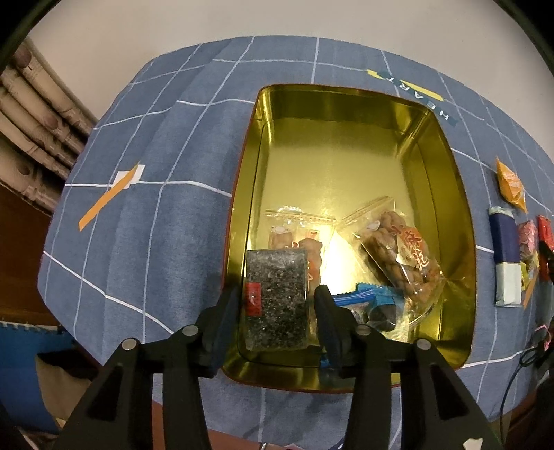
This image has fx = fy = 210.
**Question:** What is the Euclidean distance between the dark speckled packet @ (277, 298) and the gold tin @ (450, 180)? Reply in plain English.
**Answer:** As the crow flies, the dark speckled packet @ (277, 298) to the gold tin @ (450, 180) is 0.174 meters.

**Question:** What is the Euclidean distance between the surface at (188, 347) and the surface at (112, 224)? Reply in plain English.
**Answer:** As the crow flies, the surface at (188, 347) to the surface at (112, 224) is 0.212 meters.

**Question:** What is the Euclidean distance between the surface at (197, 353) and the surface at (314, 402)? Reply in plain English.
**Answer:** As the crow flies, the surface at (197, 353) to the surface at (314, 402) is 0.126 meters.

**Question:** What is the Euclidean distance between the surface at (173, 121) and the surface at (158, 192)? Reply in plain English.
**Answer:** As the crow flies, the surface at (173, 121) to the surface at (158, 192) is 0.104 meters.

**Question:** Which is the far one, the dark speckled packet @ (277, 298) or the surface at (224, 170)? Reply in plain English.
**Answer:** Of the pair the dark speckled packet @ (277, 298) and the surface at (224, 170), the one farther out is the surface at (224, 170).

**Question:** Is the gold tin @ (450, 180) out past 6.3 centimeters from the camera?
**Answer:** Yes

